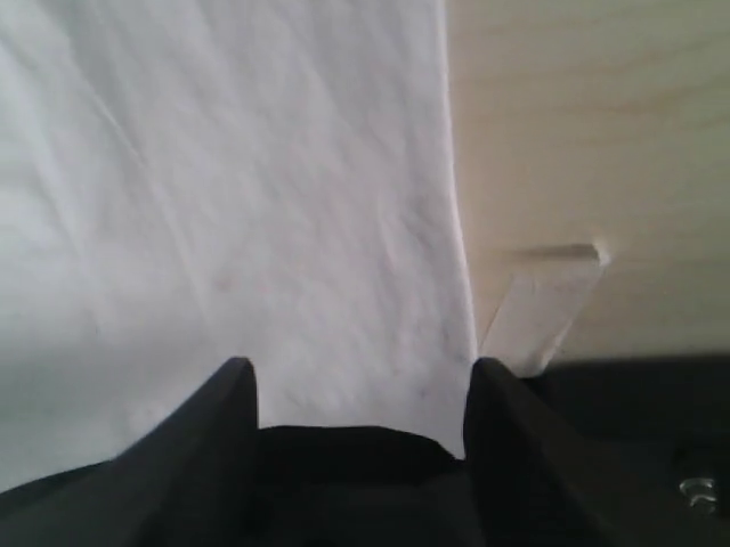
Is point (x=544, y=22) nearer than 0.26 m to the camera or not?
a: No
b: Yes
b: Yes
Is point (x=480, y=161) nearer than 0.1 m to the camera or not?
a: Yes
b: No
b: No
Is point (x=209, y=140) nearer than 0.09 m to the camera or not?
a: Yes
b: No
b: No
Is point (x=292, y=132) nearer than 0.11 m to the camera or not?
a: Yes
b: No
b: No
